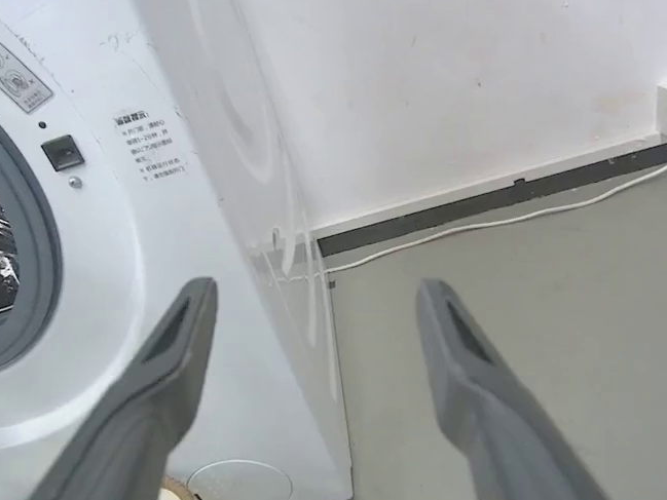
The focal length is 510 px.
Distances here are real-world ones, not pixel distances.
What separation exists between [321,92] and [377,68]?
0.100 m

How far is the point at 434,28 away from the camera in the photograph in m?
0.813

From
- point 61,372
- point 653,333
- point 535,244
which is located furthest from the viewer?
point 535,244

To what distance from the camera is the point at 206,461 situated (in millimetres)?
498

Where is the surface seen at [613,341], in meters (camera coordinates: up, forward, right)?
(-0.122, 0.683, 0.370)

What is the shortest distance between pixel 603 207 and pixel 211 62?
75.5 centimetres

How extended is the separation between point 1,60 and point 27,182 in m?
0.086

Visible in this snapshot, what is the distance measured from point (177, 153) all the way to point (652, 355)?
24.83 inches

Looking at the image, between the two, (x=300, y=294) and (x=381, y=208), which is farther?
(x=381, y=208)

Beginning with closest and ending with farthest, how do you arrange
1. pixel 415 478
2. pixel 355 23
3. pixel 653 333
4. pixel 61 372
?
1. pixel 61 372
2. pixel 415 478
3. pixel 653 333
4. pixel 355 23

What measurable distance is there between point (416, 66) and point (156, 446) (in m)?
0.851

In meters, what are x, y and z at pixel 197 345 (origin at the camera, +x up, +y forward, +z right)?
(-0.018, 0.094, -0.026)

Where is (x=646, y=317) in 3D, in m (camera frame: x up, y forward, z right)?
(-0.092, 0.698, 0.424)

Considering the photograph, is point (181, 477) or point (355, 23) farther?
point (355, 23)

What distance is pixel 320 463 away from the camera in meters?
0.515

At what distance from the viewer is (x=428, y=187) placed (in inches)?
37.69

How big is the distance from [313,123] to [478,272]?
0.380m

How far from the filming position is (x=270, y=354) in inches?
16.74

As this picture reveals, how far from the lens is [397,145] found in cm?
91.0

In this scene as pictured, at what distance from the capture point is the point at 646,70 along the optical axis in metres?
0.875

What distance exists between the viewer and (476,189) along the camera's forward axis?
95.1 centimetres

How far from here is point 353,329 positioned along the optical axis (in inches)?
32.74

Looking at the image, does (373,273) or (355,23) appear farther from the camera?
(373,273)
